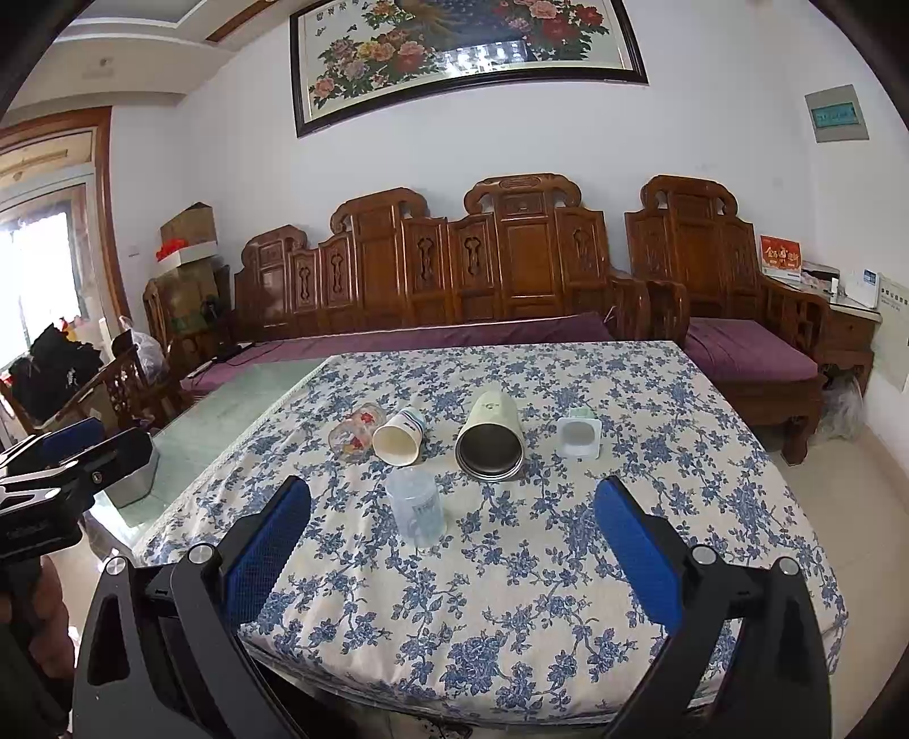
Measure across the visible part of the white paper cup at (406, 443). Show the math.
True size ≈ 6.8 cm
Endpoints: (387, 421), (418, 456)
Size in the image = sqrt((418 - 387)^2 + (456 - 421)^2) = 47 px
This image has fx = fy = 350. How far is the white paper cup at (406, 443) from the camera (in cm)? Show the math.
Depth = focal length * true size / size in the image = 350 * 6.8 / 47 = 50.6 cm
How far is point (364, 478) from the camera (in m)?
0.499
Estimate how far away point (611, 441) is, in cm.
49.1
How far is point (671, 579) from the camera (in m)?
0.061
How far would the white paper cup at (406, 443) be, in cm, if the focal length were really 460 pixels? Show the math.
Depth = focal length * true size / size in the image = 460 * 6.8 / 47 = 66.6 cm
